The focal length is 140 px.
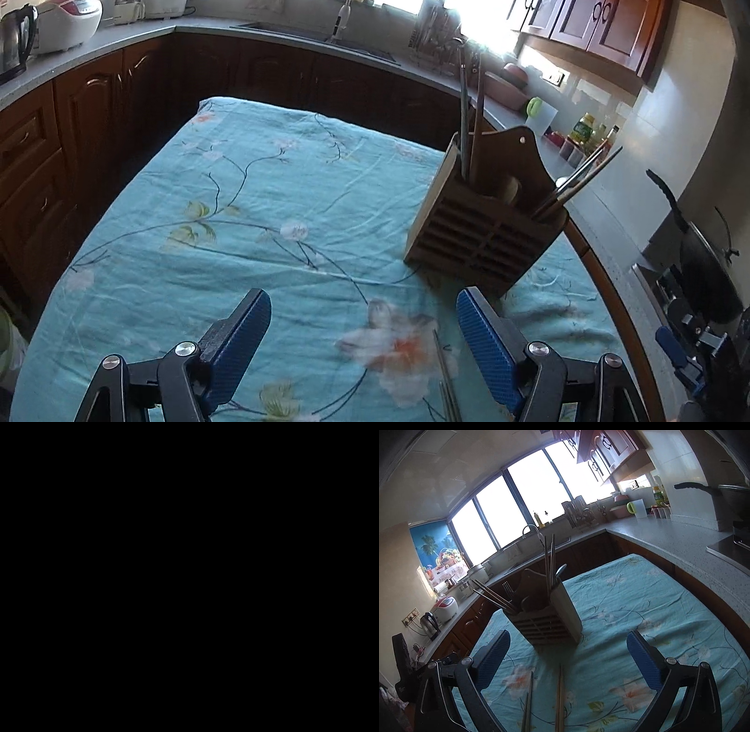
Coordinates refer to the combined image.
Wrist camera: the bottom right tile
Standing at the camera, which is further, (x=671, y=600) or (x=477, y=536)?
(x=477, y=536)

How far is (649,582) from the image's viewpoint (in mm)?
365

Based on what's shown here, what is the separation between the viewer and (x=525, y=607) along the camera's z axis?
29.1 cm

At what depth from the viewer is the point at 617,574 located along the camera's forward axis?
1.592 feet

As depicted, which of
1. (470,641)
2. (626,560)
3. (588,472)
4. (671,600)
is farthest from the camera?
(588,472)

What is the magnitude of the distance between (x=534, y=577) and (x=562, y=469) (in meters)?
1.99

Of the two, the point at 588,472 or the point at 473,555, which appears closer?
the point at 588,472

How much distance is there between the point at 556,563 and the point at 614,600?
40.07 inches

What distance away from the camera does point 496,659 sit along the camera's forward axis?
0.08 m

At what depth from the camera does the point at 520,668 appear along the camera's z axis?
308 millimetres

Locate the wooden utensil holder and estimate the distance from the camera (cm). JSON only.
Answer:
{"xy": [546, 618], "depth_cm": 28.5}

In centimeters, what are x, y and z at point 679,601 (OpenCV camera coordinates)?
(25.6, 2.7, 25.2)

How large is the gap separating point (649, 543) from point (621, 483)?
1510mm

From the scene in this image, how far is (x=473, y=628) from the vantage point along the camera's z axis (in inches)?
43.18

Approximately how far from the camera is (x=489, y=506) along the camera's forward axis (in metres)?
1.69

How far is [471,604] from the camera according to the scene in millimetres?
1178

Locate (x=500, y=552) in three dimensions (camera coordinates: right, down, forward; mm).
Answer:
(-947, -524, 1829)

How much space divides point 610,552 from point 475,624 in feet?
4.75
